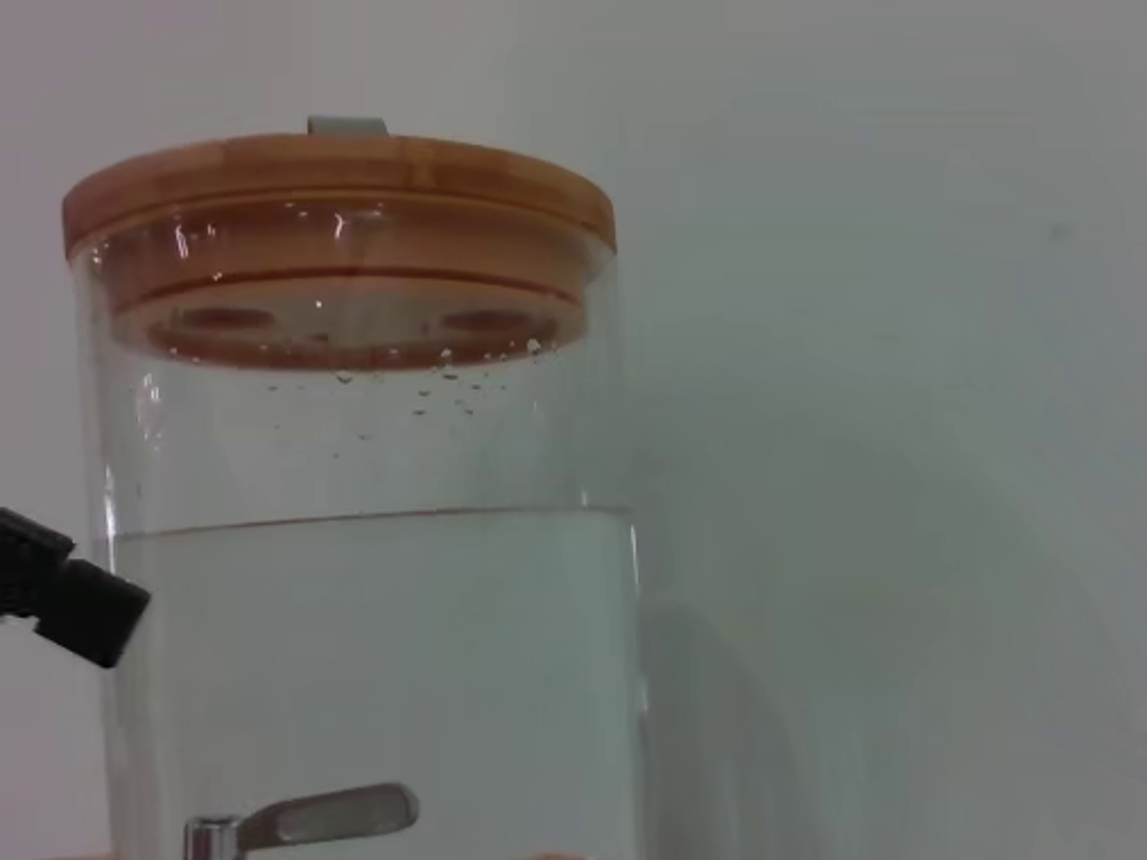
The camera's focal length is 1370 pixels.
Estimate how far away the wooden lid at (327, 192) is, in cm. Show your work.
Real size: about 13.7 cm
Edges: (66, 195), (597, 189)
Size in pixels = sqrt((597 - 66)^2 + (195 - 189)^2) = 531 px
Distance = focal length * real size / size in pixels = 1370 * 13.7 / 531 = 35.3 cm
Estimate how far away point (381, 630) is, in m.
0.338
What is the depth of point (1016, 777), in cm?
43.7
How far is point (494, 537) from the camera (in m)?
0.352
